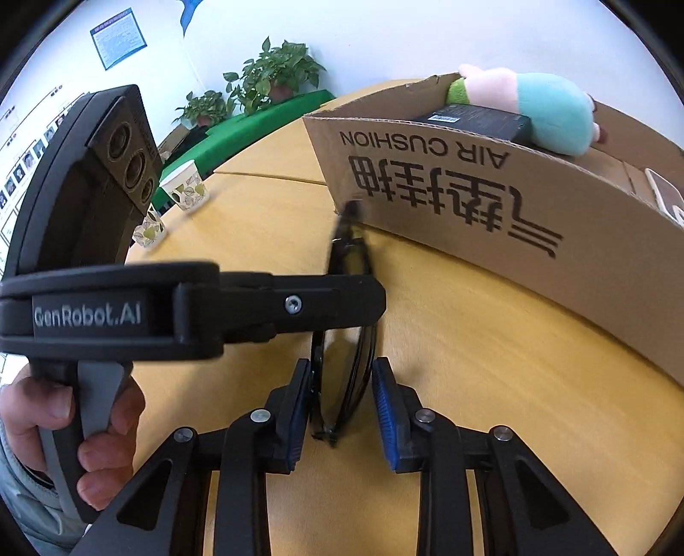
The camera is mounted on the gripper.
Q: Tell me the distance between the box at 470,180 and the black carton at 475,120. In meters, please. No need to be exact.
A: 0.13 m.
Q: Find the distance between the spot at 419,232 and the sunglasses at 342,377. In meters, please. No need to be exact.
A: 0.10 m.
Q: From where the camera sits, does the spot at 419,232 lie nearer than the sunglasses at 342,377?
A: No.
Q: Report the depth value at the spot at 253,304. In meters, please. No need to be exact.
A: 0.06 m.
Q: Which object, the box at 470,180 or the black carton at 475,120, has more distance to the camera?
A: The black carton.
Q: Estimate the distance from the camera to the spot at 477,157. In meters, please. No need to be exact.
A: 0.09 m.
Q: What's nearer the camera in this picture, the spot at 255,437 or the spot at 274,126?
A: The spot at 255,437.
